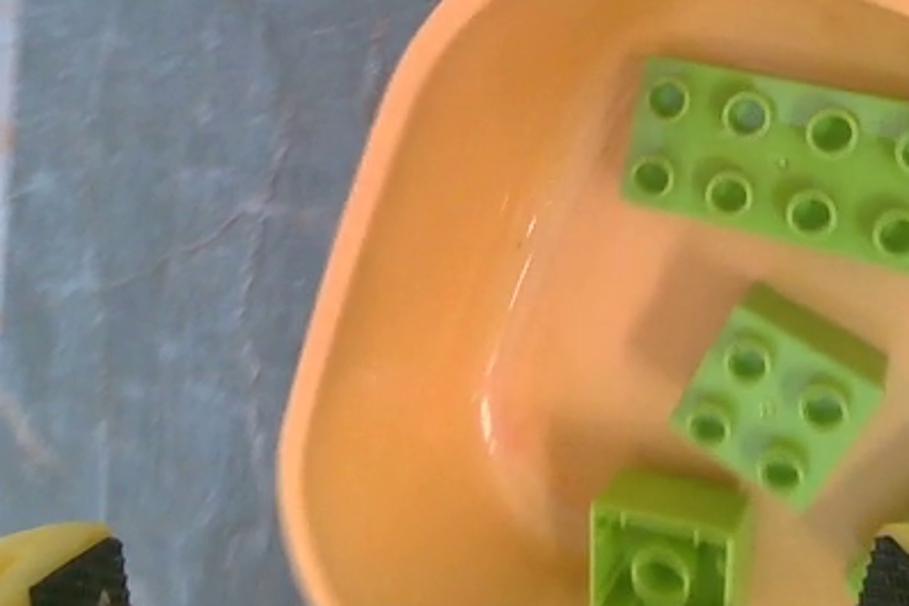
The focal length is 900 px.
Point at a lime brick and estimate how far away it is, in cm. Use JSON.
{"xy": [855, 174], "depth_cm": 17.0}
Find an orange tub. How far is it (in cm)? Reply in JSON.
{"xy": [514, 323], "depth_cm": 21.5}
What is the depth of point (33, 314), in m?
0.314
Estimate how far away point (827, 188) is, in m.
0.172
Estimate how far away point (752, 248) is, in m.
0.189
